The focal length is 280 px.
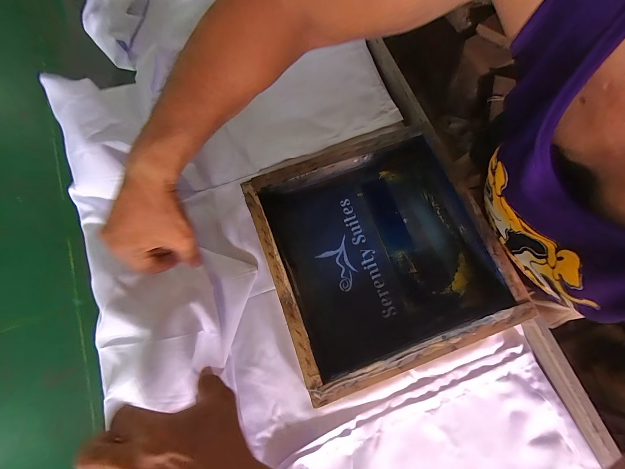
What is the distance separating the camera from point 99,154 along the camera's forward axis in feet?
1.168

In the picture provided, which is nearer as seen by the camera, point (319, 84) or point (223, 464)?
point (223, 464)

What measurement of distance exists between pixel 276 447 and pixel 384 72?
2.135ft

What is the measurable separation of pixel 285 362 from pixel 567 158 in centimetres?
39.7

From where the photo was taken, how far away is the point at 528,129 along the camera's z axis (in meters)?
0.231

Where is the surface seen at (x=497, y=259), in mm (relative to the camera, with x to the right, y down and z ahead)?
(268, 36, 401)

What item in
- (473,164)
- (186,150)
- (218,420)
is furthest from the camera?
(473,164)

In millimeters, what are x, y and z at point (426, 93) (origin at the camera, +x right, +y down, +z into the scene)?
(637, -784, 1539)

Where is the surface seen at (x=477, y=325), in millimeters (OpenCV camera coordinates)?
(222, 122, 373)

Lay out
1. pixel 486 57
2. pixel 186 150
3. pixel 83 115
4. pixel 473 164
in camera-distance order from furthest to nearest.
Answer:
pixel 486 57 → pixel 473 164 → pixel 83 115 → pixel 186 150

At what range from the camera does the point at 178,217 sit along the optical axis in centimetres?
30.1

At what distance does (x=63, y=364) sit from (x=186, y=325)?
256 millimetres

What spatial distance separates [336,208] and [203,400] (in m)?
0.323

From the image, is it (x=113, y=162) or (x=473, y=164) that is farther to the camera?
(x=473, y=164)

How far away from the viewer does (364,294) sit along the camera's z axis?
1.418 feet

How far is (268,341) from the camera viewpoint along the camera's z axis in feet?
1.343

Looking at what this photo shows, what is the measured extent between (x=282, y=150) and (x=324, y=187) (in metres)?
0.103

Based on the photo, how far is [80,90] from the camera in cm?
36.4

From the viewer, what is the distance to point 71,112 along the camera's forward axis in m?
0.354

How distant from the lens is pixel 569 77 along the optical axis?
0.184m

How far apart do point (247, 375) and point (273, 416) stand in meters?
0.066

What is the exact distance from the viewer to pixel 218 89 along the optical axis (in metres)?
0.275

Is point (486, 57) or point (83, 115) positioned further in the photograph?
point (486, 57)
